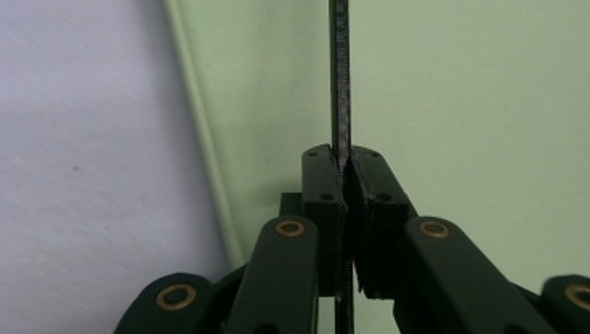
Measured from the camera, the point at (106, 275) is 9.6 centimetres away.
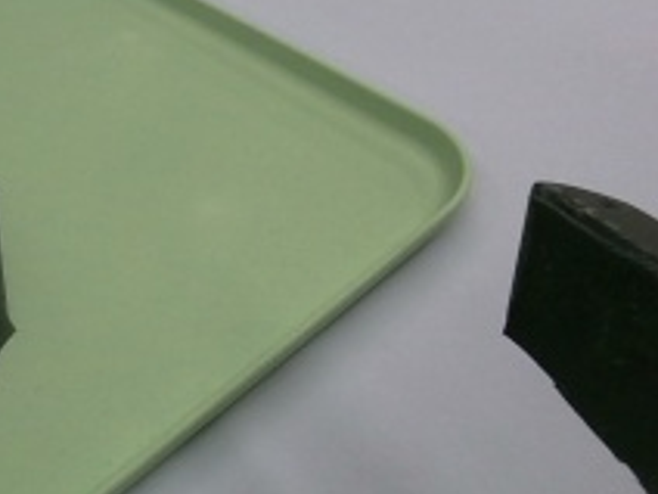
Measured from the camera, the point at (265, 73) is 29.4 centimetres away.
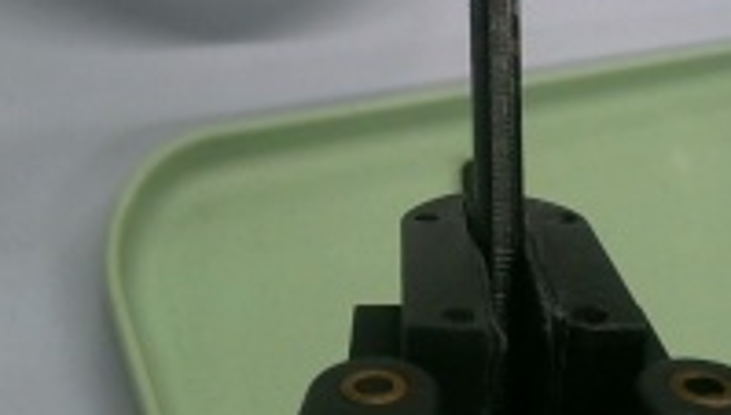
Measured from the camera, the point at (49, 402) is 16.9 centimetres away.
